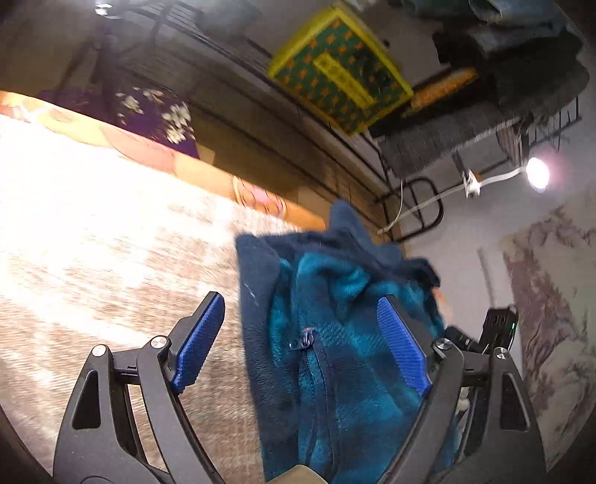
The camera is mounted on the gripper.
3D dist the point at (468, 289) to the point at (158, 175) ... 1.456 metres
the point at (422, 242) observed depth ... 1.412 metres
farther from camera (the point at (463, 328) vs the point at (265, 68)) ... the point at (463, 328)
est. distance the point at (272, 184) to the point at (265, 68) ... 0.379 metres
